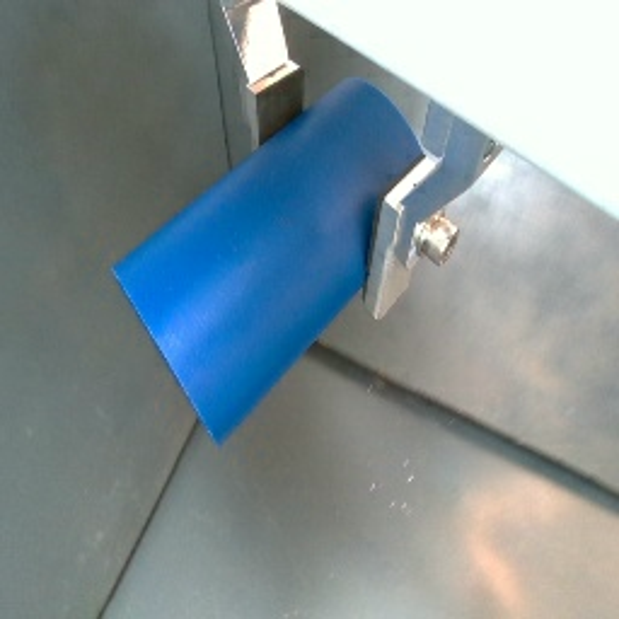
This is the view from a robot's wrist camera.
The z-distance from the camera to pixel <354, 288> is 150 millimetres.
Looking at pixel <303, 405> and pixel <301, 305>, what sits nearer the lens is pixel <301, 305>.
Pixel <54, 472> appears at a camera distance of 173 millimetres.
